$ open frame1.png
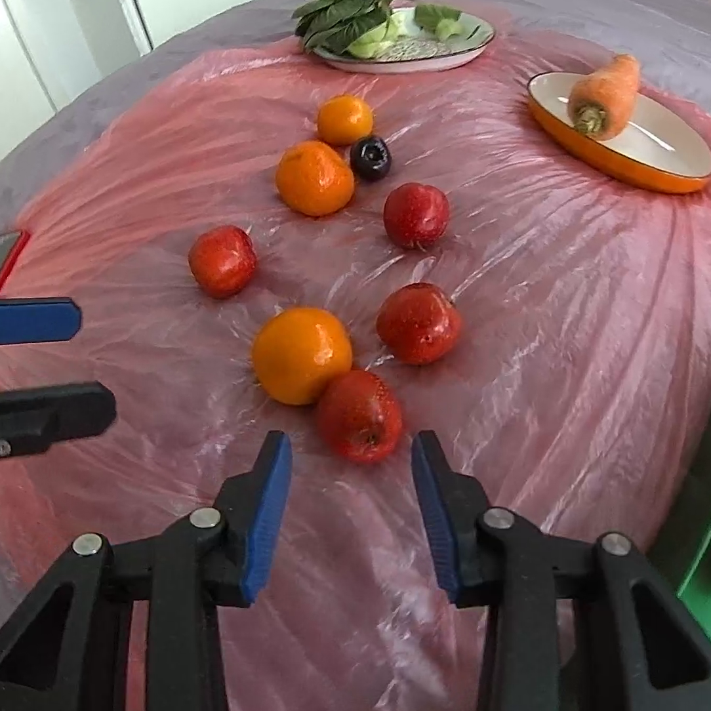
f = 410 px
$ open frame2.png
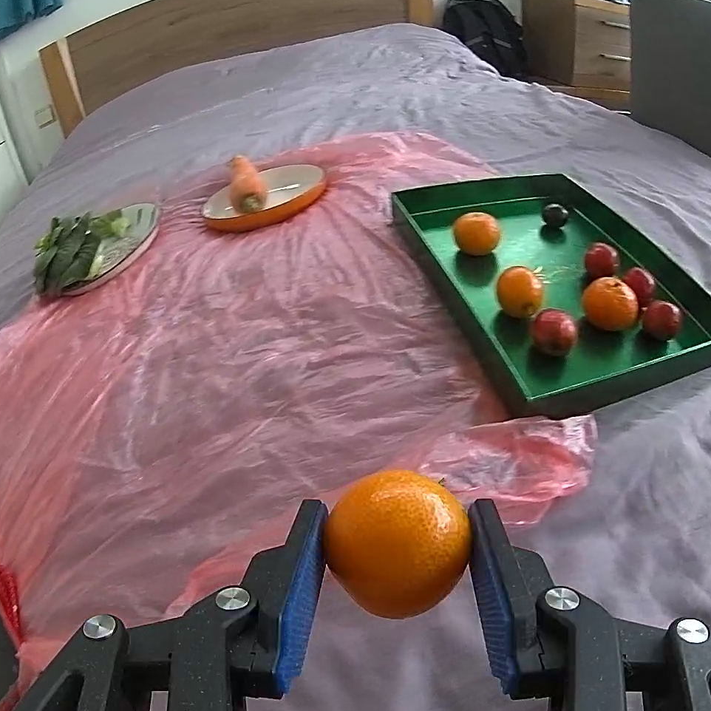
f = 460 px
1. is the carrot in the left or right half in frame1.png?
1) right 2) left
1
